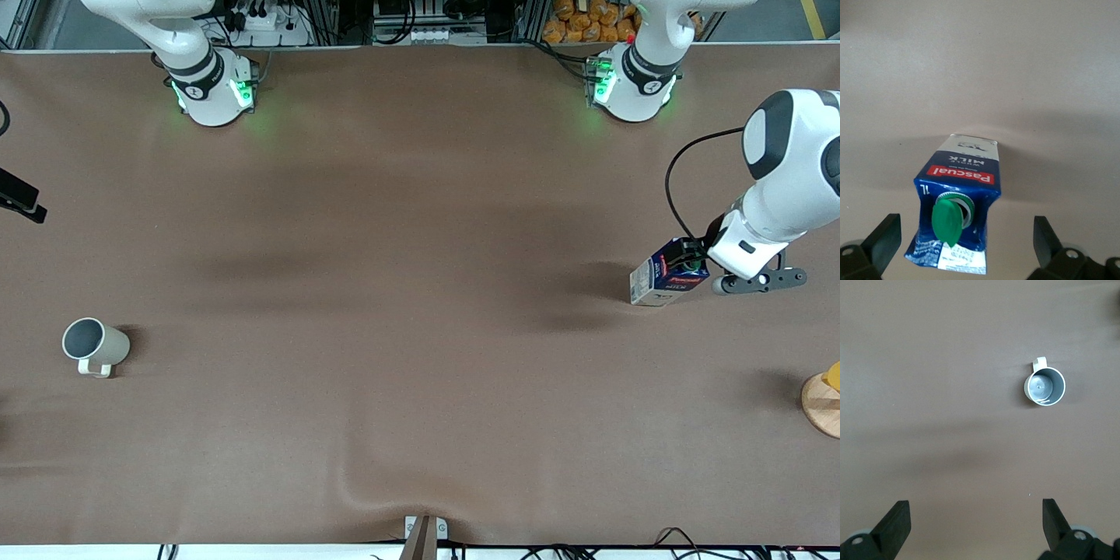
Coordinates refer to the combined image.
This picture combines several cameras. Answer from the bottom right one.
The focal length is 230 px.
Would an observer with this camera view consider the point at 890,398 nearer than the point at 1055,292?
No

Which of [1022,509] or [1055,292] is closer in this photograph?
[1055,292]

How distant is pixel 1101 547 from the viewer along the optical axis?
99mm

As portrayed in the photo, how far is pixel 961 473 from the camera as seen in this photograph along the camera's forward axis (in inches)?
24.65

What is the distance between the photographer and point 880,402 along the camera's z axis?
61.8cm

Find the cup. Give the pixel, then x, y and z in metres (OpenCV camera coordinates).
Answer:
(1044, 386), at (0.166, -0.086, 0.572)

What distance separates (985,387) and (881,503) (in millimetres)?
444

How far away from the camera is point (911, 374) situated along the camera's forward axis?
0.601 metres

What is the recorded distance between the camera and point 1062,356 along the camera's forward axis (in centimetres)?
56.6

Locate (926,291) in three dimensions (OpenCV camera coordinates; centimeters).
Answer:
(-13.3, -32.3, 57.1)

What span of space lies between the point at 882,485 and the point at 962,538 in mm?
273

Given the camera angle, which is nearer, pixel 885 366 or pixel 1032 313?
pixel 1032 313

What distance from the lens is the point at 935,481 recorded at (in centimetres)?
63.4

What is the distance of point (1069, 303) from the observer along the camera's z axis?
0.546 meters

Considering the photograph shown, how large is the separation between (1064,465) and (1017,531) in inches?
9.10

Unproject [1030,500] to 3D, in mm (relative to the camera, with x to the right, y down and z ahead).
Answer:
(141, 225, 620)

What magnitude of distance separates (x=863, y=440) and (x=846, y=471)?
4.19 inches

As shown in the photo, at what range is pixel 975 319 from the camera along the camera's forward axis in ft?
1.870
